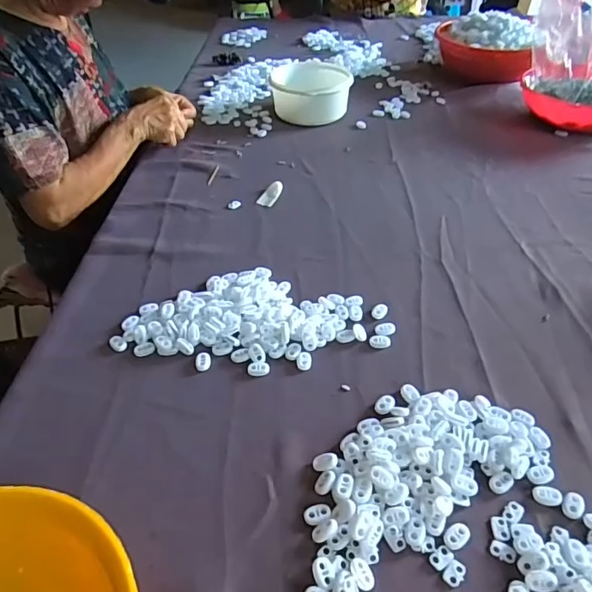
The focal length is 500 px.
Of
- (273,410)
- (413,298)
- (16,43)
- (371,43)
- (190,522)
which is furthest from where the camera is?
(371,43)

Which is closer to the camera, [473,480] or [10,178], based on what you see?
[473,480]

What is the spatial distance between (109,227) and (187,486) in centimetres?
45.0

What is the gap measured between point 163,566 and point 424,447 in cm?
23.6

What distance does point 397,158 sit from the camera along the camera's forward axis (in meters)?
0.910

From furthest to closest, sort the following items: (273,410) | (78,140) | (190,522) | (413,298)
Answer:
(78,140) > (413,298) > (273,410) > (190,522)

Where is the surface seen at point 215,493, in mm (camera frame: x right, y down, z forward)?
(-69, 170, 430)

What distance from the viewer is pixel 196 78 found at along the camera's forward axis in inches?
49.38

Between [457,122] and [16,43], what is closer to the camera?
[16,43]

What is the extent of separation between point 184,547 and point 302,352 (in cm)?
22.6

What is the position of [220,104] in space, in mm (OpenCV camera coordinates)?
(-167, -423, 1101)

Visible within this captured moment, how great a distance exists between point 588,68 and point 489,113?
0.687ft

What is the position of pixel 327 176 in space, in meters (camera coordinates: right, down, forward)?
(0.054, -0.207, 0.863)

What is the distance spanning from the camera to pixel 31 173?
74.8 cm

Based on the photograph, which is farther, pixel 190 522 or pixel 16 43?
pixel 16 43

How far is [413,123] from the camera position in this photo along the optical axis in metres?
1.019

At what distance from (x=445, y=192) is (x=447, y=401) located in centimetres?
43.5

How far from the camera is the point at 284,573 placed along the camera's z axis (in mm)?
379

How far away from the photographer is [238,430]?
480mm

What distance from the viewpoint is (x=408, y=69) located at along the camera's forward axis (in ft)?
4.206

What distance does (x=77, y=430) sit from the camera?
1.567ft

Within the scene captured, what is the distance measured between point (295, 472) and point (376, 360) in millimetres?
157

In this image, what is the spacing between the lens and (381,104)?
1.088 meters
